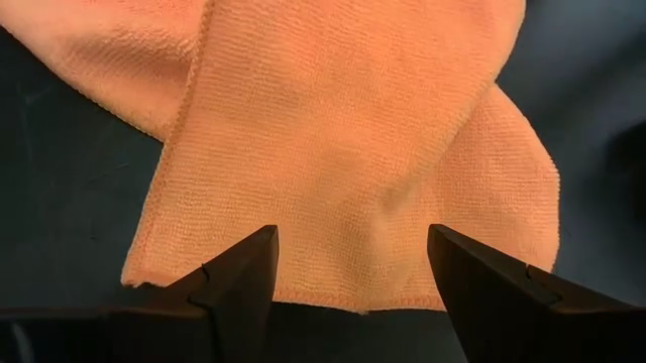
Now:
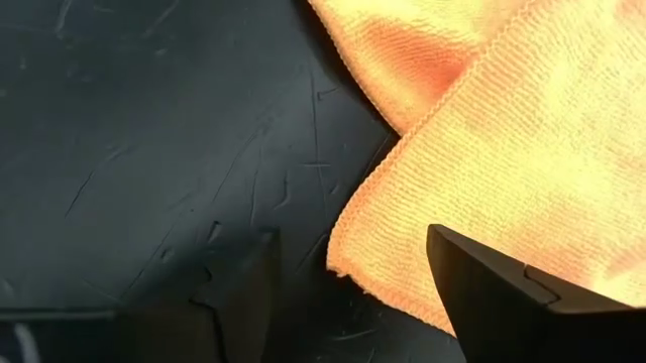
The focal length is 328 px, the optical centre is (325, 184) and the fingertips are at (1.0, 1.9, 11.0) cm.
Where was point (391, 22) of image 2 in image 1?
[90, 39]
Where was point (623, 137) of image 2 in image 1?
[372, 85]
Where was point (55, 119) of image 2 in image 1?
out of view
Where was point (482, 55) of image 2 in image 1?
[202, 56]
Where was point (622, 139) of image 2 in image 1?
[371, 87]
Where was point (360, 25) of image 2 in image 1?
[63, 50]
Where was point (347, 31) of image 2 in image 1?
[54, 58]
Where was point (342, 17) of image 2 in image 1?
[43, 46]
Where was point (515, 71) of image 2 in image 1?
[241, 61]
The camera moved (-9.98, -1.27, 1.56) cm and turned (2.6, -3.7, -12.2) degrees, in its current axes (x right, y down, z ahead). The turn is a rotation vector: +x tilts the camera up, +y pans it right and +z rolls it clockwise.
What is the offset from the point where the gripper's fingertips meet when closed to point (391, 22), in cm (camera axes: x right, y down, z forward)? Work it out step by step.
Same point in image 1: (90, 39)
Lens distortion: small
Without the rotation = (90, 39) rotated by (-2.6, 3.7, 12.2) degrees = (157, 20)
Shift in x = 157 - 391 = -234 px
Pixels from centre = 157 - 325 = -168 px
Depth = (focal length * move right - pixels from centre * move ahead) / shift = (328 * (-9.98) - (-168) * 1.56) / (-234) = (-3273.44 - (-262.08)) / (-234) = -3011.36 / (-234) = 12.9 cm
Right of the camera = (x - centre x) * depth / focal length = (391 - 325) * 12.9 / 328 = 2.6 cm
Down from the camera = (y - centre y) * depth / focal length = (22 - 184) * 12.9 / 328 = -6.4 cm
From the fingertips = (right, down, depth) - fingertips = (2.6, -6.4, 12.9) - (1.0, 1.9, 11.0) = (1.6, -8.3, 1.9) cm
Between the fingers? no
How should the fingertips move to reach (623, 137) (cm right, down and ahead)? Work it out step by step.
Same point in image 1: (372, 85)
Lens distortion: small
Without the rotation = (372, 85) rotated by (-2.6, 3.7, 12.2) degrees = (411, 114)
Shift in x = 411 - 623 = -212 px
Pixels from centre = 411 - 325 = 86 px
Depth = (focal length * move right - pixels from centre * move ahead) / shift = (328 * (-9.98) - 86 * 1.56) / (-212) = (-3273.44 - 134.16) / (-212) = -3407.6 / (-212) = 16.1 cm
Right of the camera ≈ 14.8 cm
Down from the camera ≈ -2.3 cm
From the fingertips = (right, down, depth) - fingertips = (14.8, -2.3, 16.1) - (1.0, 1.9, 11.0) = (13.8, -4.2, 5.1) cm
Between the fingers? no
